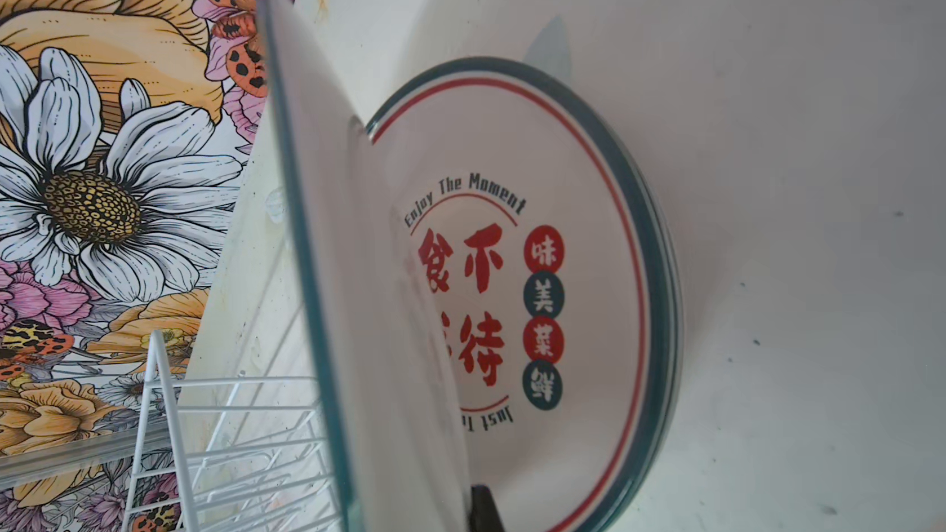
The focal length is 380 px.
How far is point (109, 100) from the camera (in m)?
0.355
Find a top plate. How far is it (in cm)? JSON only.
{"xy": [528, 221], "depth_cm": 14.9}
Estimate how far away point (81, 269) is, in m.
0.476
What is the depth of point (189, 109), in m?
0.391
